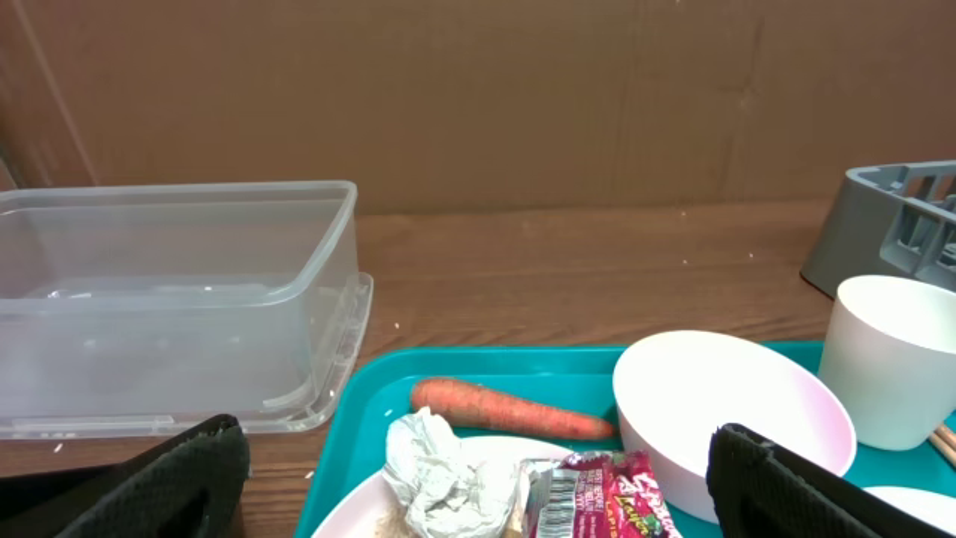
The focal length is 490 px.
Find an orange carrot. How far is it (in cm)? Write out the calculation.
Location: (472, 405)
Endpoints: (412, 392), (601, 439)
Apparent size = √((601 - 412)² + (439 - 392)²) = 195 px
Real size ≈ 11.8 cm
Distance from the camera = focal length × real size / apparent size = 490 × 11.8 / 195 = 29.7 cm
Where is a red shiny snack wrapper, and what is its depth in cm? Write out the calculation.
Location: (595, 499)
Endpoints: (529, 495), (660, 495)
Apparent size = 660 - 529 = 131 px
Real size ≈ 6.0 cm
Distance from the camera = focal length × real size / apparent size = 490 × 6.0 / 131 = 22.4 cm
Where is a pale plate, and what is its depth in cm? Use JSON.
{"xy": [363, 507], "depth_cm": 24.9}
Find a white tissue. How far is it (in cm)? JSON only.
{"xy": [453, 490], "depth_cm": 22.5}
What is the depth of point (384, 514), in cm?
24.9
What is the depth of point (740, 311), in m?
0.420
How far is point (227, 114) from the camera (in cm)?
55.1
